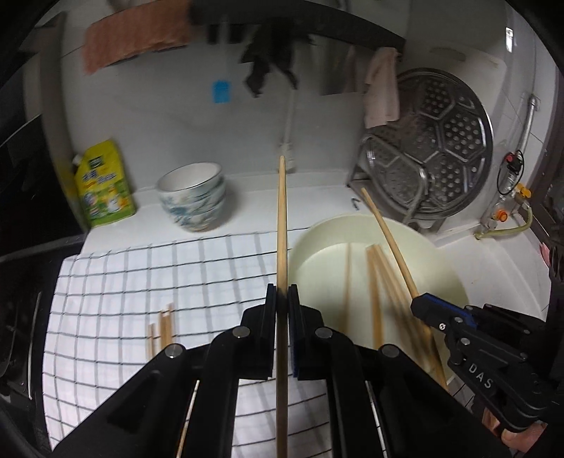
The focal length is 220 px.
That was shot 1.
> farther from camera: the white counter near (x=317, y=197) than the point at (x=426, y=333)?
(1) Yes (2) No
(1)
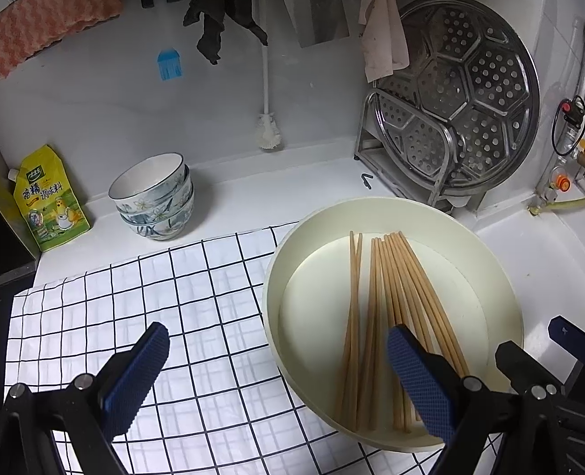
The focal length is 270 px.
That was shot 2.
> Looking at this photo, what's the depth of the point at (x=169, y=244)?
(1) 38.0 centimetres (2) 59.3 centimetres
(1)
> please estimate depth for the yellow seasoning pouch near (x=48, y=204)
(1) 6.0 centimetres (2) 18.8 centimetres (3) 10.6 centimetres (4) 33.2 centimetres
(4)
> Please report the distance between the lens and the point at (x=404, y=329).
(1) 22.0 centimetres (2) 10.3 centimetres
(2)
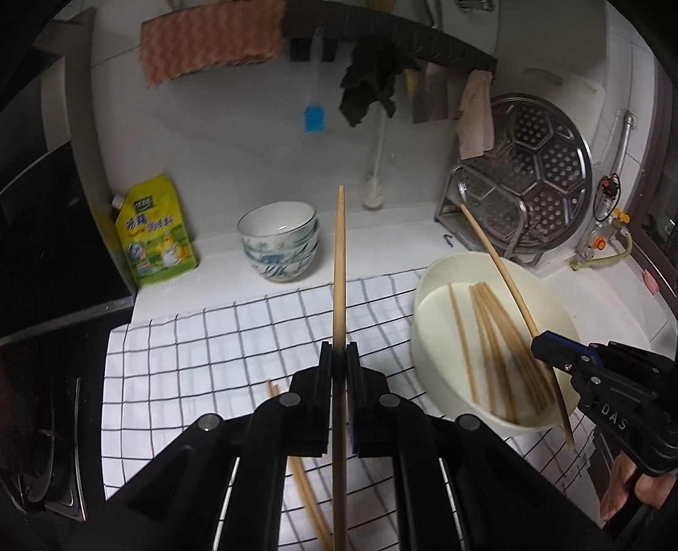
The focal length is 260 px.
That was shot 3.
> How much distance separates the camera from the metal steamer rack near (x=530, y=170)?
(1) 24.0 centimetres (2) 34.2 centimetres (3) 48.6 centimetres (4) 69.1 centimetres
(2)
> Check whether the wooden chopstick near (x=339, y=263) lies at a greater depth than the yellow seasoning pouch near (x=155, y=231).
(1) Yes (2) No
(2)
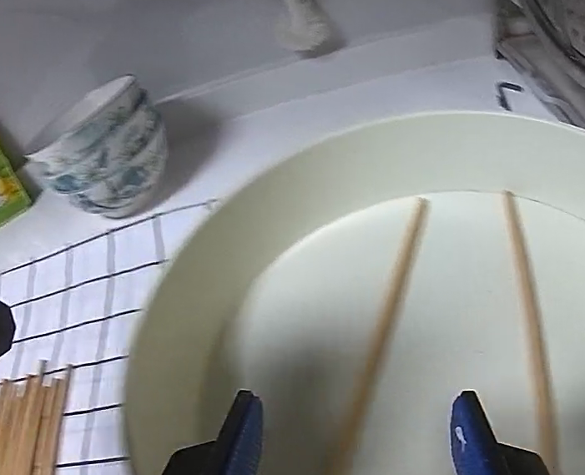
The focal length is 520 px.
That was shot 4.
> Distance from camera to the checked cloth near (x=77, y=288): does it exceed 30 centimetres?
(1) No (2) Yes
(2)
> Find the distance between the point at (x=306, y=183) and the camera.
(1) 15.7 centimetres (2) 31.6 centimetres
(2)
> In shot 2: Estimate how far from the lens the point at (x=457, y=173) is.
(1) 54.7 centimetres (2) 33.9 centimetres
(2)
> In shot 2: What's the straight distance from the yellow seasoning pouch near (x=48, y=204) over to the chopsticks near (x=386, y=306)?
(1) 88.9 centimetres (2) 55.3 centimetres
(2)
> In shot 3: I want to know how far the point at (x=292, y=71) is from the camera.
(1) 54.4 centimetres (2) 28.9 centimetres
(2)
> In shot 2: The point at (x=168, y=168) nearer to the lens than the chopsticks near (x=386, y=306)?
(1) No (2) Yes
(1)
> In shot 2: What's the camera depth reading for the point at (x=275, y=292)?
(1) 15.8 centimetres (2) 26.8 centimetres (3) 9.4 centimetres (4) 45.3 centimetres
(2)
